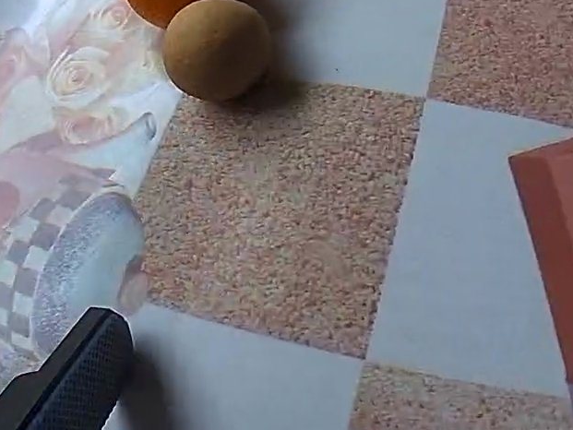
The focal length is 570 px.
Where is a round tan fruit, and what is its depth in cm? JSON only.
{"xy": [215, 44], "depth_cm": 12.8}
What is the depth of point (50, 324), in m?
0.11
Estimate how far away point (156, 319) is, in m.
0.12
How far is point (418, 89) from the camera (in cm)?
14.5
